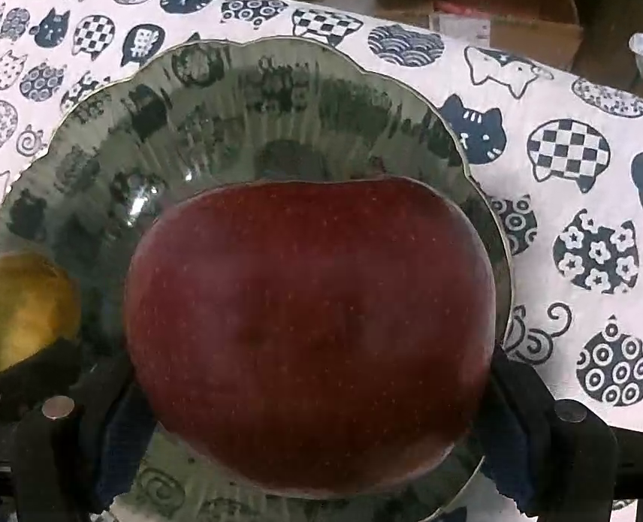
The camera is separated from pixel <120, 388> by 81 mm.
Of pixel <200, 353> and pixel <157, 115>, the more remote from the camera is pixel <157, 115>.
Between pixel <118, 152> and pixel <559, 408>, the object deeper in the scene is pixel <118, 152>.
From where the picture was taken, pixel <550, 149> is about 194 mm away.
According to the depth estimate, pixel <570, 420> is 73 mm from the camera.
